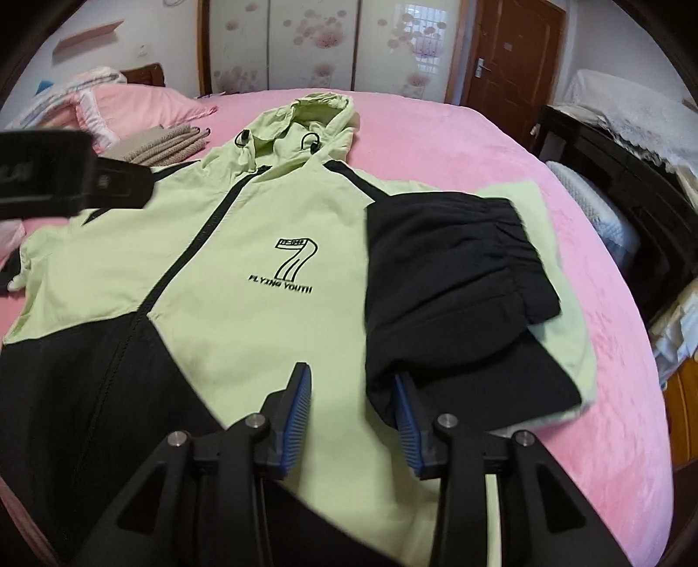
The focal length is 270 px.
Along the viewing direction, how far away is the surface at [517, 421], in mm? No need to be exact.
approximately 112mm
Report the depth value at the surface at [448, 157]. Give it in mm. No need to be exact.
approximately 407mm
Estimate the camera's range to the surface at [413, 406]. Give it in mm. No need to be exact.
approximately 88mm
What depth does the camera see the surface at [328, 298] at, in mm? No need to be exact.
approximately 185mm
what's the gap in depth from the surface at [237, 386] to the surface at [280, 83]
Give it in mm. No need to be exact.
approximately 1424mm
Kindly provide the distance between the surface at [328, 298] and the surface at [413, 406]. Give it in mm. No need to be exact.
approximately 111mm
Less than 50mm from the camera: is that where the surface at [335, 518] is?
no
